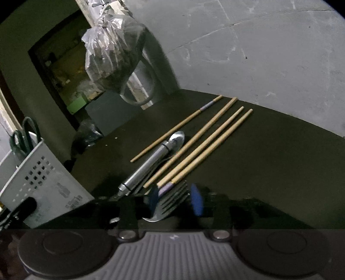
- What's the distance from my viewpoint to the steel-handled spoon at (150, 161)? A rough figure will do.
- Close to 9 in.
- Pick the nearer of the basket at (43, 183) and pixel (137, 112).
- The basket at (43, 183), by the look of it.
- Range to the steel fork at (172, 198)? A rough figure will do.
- Around 7 in.
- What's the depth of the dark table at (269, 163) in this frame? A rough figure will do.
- The camera is 6 in from the dark table at (269, 163).
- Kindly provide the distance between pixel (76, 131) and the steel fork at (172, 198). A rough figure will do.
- That's roughly 79 in.
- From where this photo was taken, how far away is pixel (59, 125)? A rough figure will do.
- It's roughly 63 in from the lens.
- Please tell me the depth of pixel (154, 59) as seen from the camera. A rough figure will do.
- I'd estimate 23 in.
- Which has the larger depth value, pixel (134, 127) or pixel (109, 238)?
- The farther one is pixel (134, 127).
